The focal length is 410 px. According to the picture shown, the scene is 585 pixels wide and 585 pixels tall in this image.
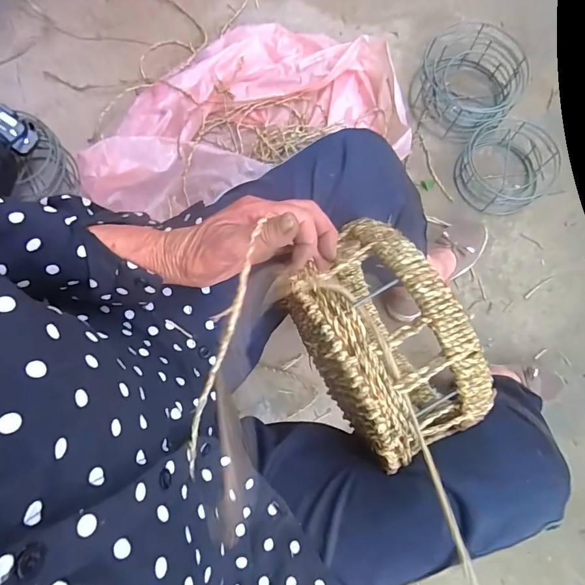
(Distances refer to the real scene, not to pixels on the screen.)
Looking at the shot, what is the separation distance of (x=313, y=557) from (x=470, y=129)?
2.811 feet

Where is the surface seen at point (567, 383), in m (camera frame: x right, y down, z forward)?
(0.521, 0.172, 0.774)

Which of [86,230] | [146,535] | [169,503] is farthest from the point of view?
[86,230]

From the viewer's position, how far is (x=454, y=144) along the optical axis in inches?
34.88

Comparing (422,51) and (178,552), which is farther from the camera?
(422,51)

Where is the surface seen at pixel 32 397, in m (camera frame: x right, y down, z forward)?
(-0.118, 0.047, 0.185)

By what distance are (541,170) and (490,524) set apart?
0.775m

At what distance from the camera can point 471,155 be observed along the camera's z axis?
87.6cm

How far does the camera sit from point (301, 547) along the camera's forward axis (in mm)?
341

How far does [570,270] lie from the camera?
833 millimetres

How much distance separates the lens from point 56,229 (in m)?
0.302

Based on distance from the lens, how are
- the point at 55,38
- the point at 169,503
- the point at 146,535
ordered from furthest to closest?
the point at 55,38, the point at 169,503, the point at 146,535

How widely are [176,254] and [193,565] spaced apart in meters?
0.203

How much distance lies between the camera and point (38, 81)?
93.8 cm

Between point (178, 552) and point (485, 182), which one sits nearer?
point (178, 552)

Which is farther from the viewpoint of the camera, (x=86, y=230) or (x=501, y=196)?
(x=501, y=196)

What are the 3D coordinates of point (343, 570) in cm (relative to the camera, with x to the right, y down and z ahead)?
(4.2, 22.7, 33.4)

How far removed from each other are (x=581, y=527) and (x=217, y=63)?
1150 mm

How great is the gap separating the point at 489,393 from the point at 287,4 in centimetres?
99.1

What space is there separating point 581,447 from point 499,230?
0.440 meters

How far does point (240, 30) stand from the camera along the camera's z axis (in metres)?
0.903

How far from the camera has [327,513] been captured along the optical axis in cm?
35.0

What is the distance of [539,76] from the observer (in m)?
0.915
